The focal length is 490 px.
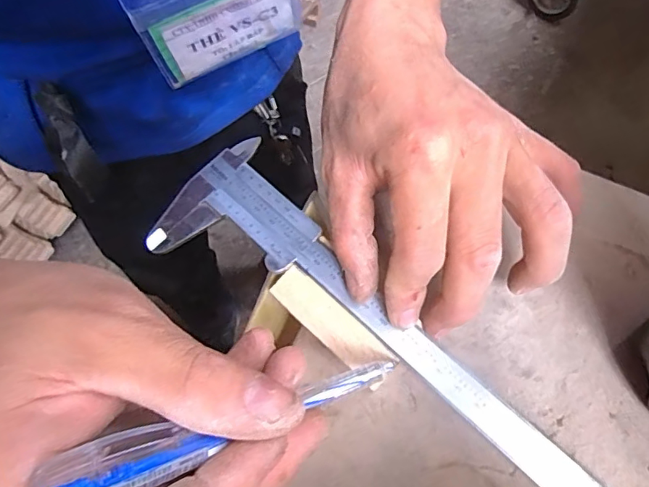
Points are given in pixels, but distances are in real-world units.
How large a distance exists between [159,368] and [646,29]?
5.801 feet

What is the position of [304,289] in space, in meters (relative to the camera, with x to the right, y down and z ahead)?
(-0.008, 0.020, 0.226)

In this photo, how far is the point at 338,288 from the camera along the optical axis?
22.1 cm

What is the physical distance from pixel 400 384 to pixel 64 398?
0.435 ft

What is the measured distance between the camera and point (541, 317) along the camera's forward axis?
21.9 cm

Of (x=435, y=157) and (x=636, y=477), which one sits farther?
(x=636, y=477)

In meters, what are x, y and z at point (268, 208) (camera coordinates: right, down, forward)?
(-0.026, -0.018, 0.236)

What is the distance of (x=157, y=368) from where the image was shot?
0.132 m

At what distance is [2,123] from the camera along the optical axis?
438mm

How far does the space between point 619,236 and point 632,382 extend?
0.067 metres

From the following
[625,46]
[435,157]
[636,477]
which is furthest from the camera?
[625,46]

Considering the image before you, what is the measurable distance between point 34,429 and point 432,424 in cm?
14.7

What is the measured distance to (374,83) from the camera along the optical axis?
0.604 ft

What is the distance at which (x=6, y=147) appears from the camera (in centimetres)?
45.1

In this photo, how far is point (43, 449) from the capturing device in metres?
0.117

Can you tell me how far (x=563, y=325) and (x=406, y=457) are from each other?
0.090 meters

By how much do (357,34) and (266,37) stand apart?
0.473 ft

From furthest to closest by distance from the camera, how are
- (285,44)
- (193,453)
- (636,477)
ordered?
1. (285,44)
2. (636,477)
3. (193,453)

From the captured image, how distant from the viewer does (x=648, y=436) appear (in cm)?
19.9

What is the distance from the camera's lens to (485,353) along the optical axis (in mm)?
217

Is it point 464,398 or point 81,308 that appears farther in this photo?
point 464,398

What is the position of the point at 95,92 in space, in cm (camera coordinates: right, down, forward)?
(-19.1, -12.9, 41.5)

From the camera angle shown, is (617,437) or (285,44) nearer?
(617,437)
